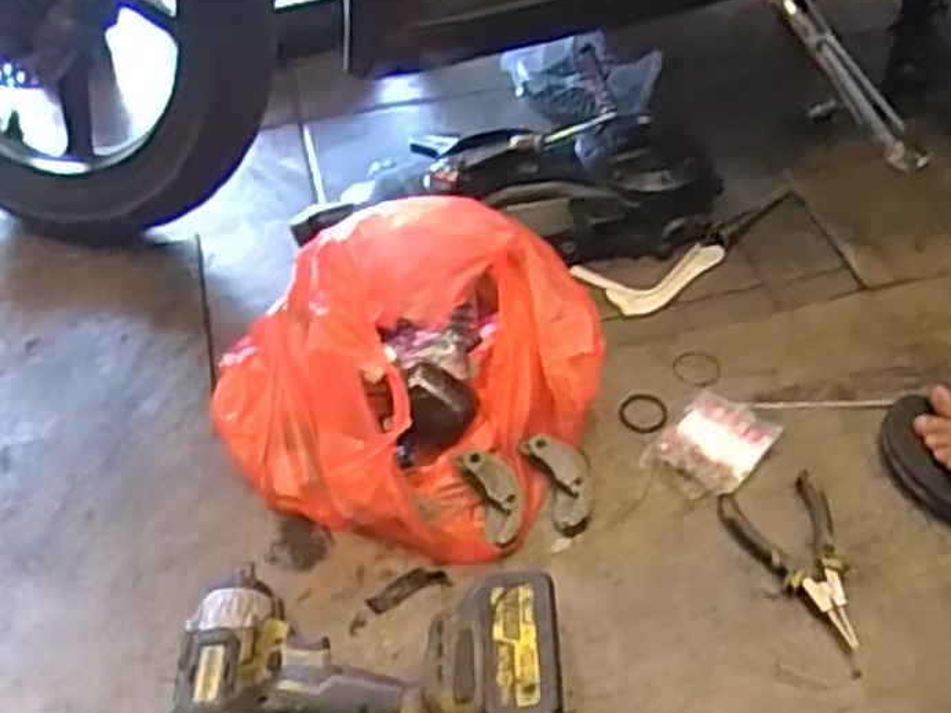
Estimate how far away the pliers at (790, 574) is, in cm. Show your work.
Edges: (718, 497), (859, 649)
Actual size across the view: about 16.1 cm
Size in pixels = sqrt((859 - 718)^2 + (649 - 497)^2) = 207 px
Focal length: about 1030 px
Depth = focal length * actual size / size in pixels = 1030 * 16.1 / 207 = 80.1 cm
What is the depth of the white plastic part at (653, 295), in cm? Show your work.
Edges: (573, 276), (725, 249)
Actual size across the view: about 15.3 cm
Size in pixels = sqrt((725 - 573)^2 + (276 - 249)^2) = 154 px
Depth = focal length * actual size / size in pixels = 1030 * 15.3 / 154 = 102.3 cm
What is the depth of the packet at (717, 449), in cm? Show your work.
Edges: (755, 411), (686, 490)
Actual size across the view: about 8.9 cm
Size in pixels = sqrt((755 - 686)^2 + (490 - 411)^2) = 105 px
Depth = focal length * actual size / size in pixels = 1030 * 8.9 / 105 = 87.3 cm
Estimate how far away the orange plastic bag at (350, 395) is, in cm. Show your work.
Edges: (509, 218), (325, 528)
Actual size across the view: about 30.5 cm
Size in pixels = sqrt((509 - 325)^2 + (528 - 218)^2) = 360 px
Depth = focal length * actual size / size in pixels = 1030 * 30.5 / 360 = 87.3 cm
